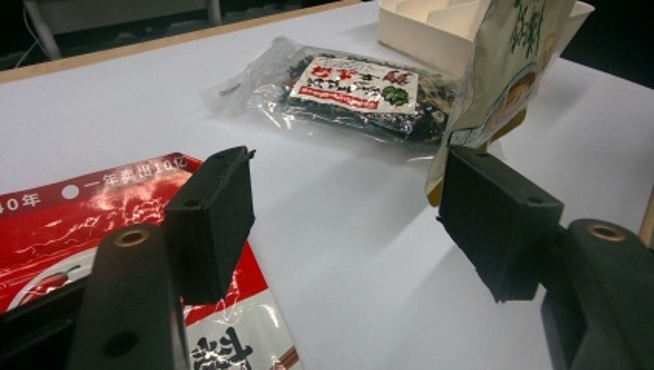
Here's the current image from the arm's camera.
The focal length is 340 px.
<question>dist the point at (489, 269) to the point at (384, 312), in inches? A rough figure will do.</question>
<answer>approx 5 in</answer>
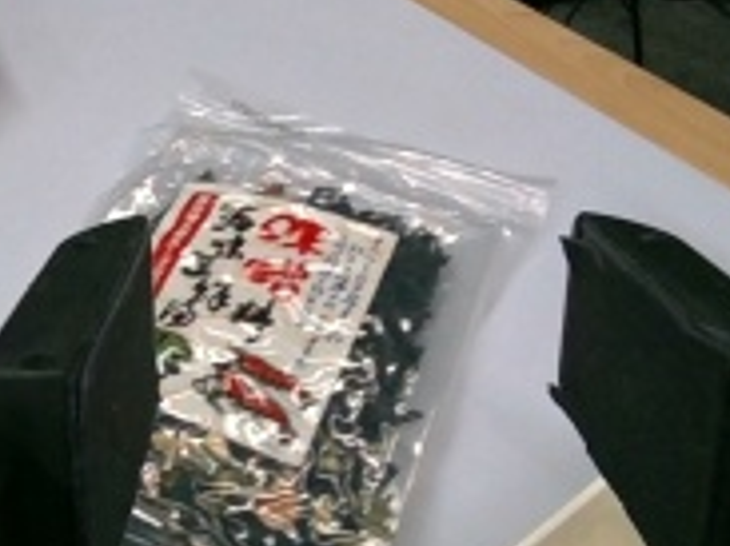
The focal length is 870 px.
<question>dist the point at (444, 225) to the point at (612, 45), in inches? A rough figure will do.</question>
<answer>approx 56 in</answer>
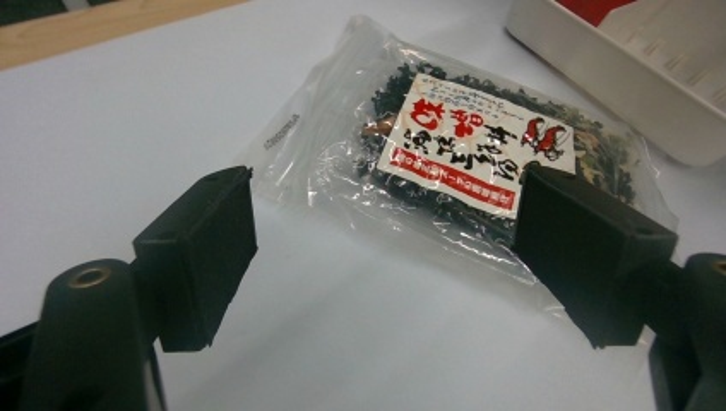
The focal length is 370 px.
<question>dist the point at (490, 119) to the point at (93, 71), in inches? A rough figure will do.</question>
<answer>approx 11 in</answer>
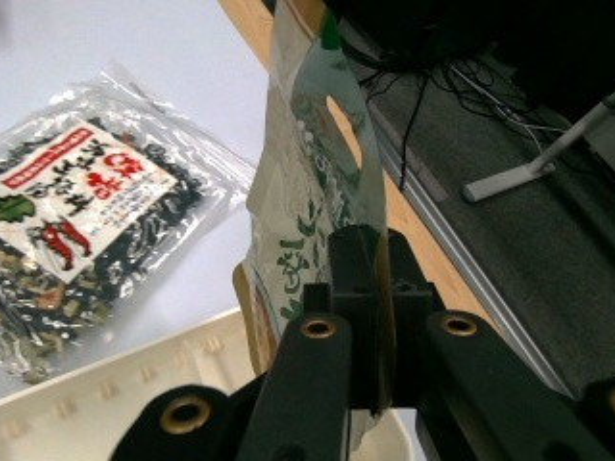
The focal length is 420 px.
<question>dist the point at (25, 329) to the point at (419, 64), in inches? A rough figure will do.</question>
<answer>approx 67 in</answer>
